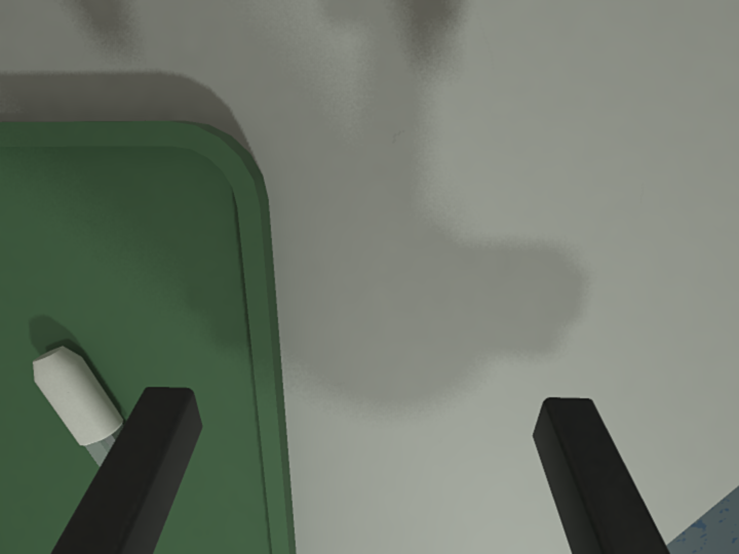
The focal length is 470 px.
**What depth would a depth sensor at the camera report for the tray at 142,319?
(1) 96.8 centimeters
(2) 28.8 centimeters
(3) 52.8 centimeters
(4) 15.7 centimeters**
4

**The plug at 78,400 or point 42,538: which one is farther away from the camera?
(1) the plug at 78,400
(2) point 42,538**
2

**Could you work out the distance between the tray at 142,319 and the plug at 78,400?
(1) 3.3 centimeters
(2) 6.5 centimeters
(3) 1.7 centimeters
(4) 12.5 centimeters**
1

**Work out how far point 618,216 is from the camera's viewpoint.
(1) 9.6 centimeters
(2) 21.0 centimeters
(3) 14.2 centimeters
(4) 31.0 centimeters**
3

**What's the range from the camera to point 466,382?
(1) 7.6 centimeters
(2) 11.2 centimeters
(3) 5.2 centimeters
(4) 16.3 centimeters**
4

